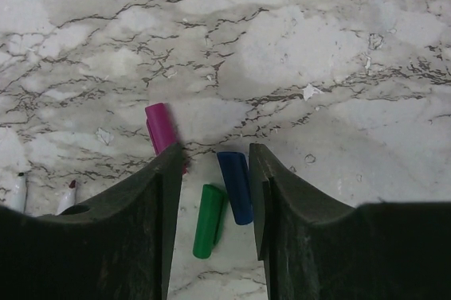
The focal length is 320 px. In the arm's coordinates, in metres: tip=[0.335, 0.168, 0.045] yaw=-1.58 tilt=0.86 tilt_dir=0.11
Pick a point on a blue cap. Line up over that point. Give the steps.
Blue cap: pixel (233, 162)
Where the gripper would land: (224, 140)
Offset right in the picture: about 0.006 m
Offset up in the picture: about -0.011 m
Picture right, in the arm's axes = (cos(yaw), sin(yaw)) = (cos(-1.58), sin(-1.58)) = (-0.009, -1.000)
Picture up, in the arm's axes = (-sin(yaw), cos(yaw)) = (1.000, -0.009)
Move = offset right * picture right + offset up * picture up = 0.006 * (-0.009, -1.000) + (-0.011) * (1.000, -0.009) = (-0.011, -0.006) m
Goal = tip + move = (0.335, 0.168) + (-0.011, -0.006) = (0.324, 0.162) m
Length of the move = sqrt((-0.011)^2 + (-0.006)^2) = 0.013 m
Lined up before moving (within 0.02 m)? 0.013 < 0.02, so yes
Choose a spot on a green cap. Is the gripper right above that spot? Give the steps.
Green cap: pixel (213, 200)
Where the gripper would land: (224, 140)
Offset right in the picture: about -0.005 m
Offset up in the picture: about -0.032 m
Picture right, in the arm's axes = (cos(yaw), sin(yaw)) = (cos(-1.58), sin(-1.58)) = (-0.009, -1.000)
Picture up, in the arm's axes = (-sin(yaw), cos(yaw)) = (1.000, -0.009)
Move = offset right * picture right + offset up * picture up = -0.005 * (-0.009, -1.000) + (-0.032) * (1.000, -0.009) = (-0.032, 0.005) m
Goal = tip + move = (0.335, 0.168) + (-0.032, 0.005) = (0.303, 0.173) m
Length of the move = sqrt((-0.032)^2 + 0.005^2) = 0.032 m
Lined up (within 0.02 m)? 0.032 >= 0.02, so no
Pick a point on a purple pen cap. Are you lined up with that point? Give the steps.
Purple pen cap: pixel (158, 122)
Where the gripper would land: (224, 140)
Offset right in the picture: about -0.034 m
Offset up in the picture: about 0.011 m
Picture right, in the arm's axes = (cos(yaw), sin(yaw)) = (cos(-1.58), sin(-1.58)) = (-0.009, -1.000)
Picture up, in the arm's axes = (-sin(yaw), cos(yaw)) = (1.000, -0.009)
Move = offset right * picture right + offset up * picture up = -0.034 * (-0.009, -1.000) + 0.011 * (1.000, -0.009) = (0.011, 0.034) m
Goal = tip + move = (0.335, 0.168) + (0.011, 0.034) = (0.346, 0.202) m
Length of the move = sqrt(0.011^2 + 0.034^2) = 0.036 m
Lined up (within 0.02 m)? 0.036 >= 0.02, so no
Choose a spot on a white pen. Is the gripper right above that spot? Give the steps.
White pen: pixel (72, 192)
Where the gripper would land: (224, 140)
Offset right in the picture: about -0.094 m
Offset up in the picture: about -0.033 m
Picture right, in the arm's axes = (cos(yaw), sin(yaw)) = (cos(-1.58), sin(-1.58)) = (-0.009, -1.000)
Picture up, in the arm's axes = (-sin(yaw), cos(yaw)) = (1.000, -0.009)
Move = offset right * picture right + offset up * picture up = -0.094 * (-0.009, -1.000) + (-0.033) * (1.000, -0.009) = (-0.032, 0.094) m
Goal = tip + move = (0.335, 0.168) + (-0.032, 0.094) = (0.303, 0.262) m
Length of the move = sqrt((-0.032)^2 + 0.094^2) = 0.099 m
Lined up (within 0.02 m)? 0.099 >= 0.02, so no
